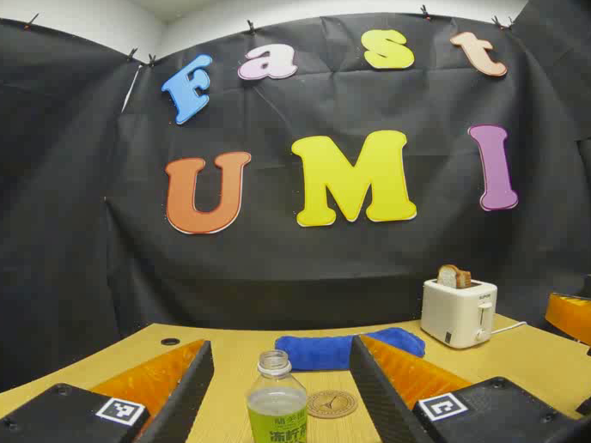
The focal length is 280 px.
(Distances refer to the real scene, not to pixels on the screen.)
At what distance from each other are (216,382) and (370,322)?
1.541 ft

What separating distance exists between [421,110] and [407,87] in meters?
0.102

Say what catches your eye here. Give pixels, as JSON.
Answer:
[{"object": "table", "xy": [502, 361]}]

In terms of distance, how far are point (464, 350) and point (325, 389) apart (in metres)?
0.333

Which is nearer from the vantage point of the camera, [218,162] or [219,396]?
[219,396]

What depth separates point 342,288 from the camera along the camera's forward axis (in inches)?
28.08

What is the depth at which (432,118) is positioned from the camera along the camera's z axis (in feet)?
2.415

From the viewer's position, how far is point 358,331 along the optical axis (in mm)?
667

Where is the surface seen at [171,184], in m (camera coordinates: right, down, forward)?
(-0.411, -0.144, 0.840)

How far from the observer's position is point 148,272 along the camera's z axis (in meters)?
0.802

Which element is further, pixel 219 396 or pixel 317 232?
pixel 317 232

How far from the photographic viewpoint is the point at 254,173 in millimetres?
801

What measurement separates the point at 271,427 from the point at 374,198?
26.15 inches

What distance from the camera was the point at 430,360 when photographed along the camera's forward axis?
446mm

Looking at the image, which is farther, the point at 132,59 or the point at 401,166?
the point at 132,59

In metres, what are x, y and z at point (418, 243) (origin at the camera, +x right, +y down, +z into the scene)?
(0.343, 0.066, 0.705)

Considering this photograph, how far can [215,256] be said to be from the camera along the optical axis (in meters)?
0.771

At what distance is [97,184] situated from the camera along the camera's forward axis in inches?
31.56
